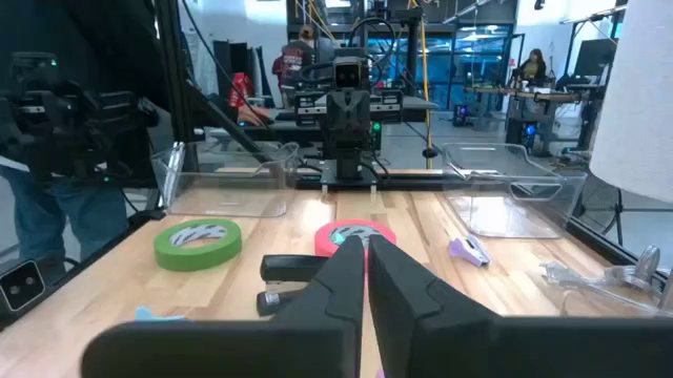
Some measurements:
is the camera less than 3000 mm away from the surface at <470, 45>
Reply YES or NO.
NO
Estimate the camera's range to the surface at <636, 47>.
About 236 mm
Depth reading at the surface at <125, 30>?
About 785 mm
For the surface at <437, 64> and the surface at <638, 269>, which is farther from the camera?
The surface at <437, 64>
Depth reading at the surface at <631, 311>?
About 313 mm
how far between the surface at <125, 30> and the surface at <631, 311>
About 1018 mm
